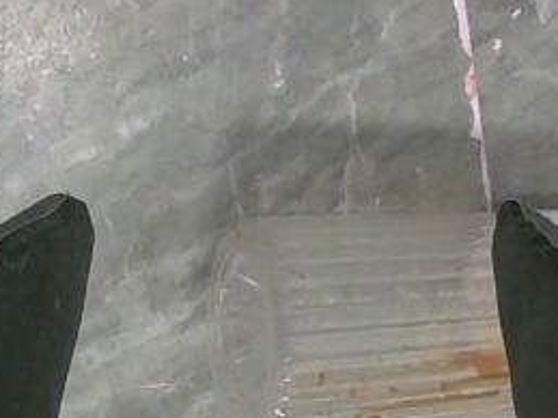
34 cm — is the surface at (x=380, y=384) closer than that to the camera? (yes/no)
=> yes
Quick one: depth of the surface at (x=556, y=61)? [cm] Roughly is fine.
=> 24
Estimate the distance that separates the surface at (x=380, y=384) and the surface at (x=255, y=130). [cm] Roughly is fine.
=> 7
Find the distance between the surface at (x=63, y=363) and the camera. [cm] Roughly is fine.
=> 14
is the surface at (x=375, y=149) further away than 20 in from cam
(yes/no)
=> no
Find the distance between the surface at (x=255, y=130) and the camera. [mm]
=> 226
